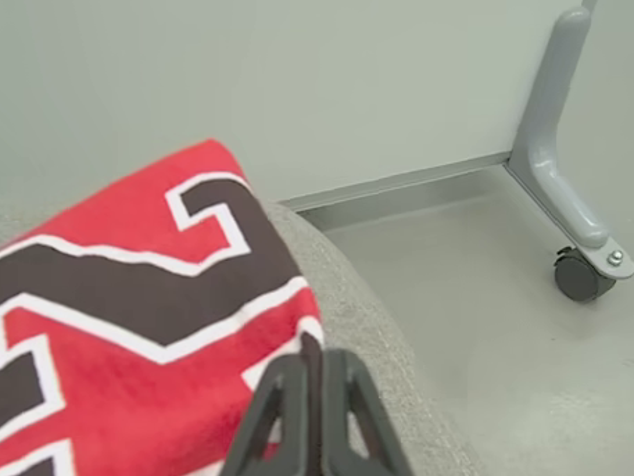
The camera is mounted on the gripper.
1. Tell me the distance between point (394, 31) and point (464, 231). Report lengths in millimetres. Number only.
278
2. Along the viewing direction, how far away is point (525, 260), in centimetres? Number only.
78.8
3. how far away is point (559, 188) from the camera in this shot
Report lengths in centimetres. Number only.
77.9
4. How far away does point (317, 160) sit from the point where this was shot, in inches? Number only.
27.2
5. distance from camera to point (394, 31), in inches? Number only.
24.7
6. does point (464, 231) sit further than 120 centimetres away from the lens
no
